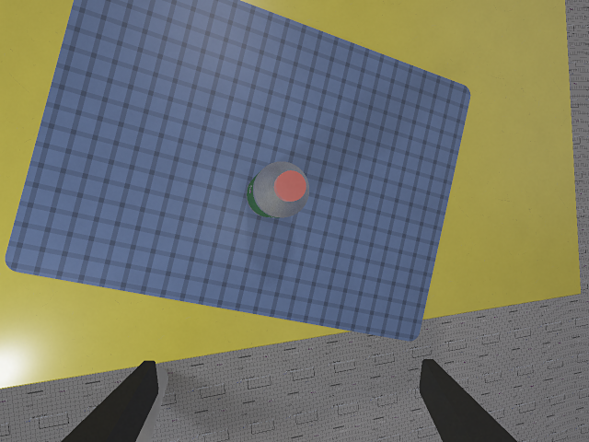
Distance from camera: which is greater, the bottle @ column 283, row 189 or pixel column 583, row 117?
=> Pixel column 583, row 117 is more distant.
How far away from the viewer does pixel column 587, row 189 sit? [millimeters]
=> The camera is 1527 millimeters from pixel column 587, row 189.
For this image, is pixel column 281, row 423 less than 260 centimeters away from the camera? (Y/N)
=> Y
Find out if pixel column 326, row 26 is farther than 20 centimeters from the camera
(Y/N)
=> Y
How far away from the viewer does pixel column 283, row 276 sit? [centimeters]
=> Around 49.2 centimeters.
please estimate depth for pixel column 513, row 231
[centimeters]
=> It's about 58.2 centimeters away.
